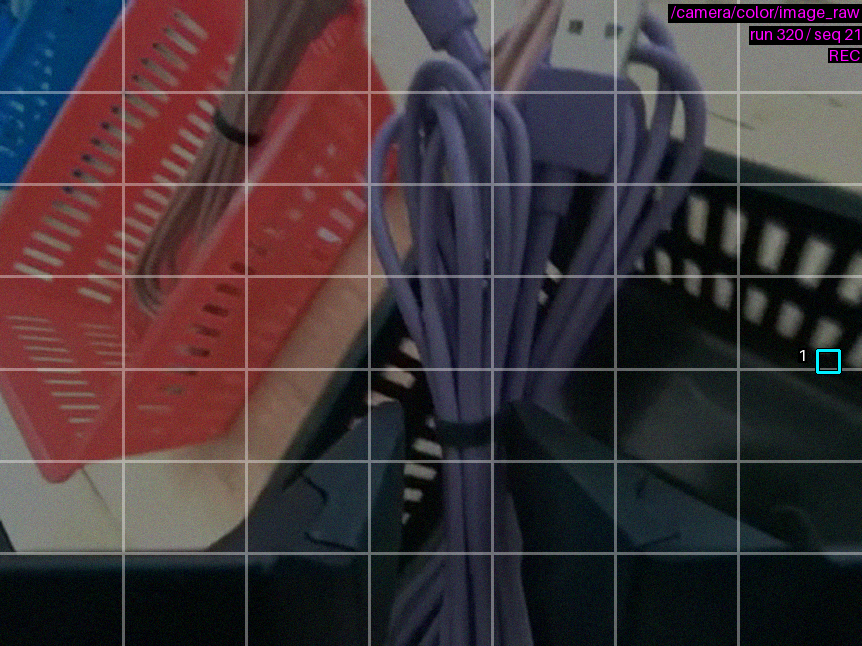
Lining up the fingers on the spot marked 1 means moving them eight centimetres right and one centimetre up.
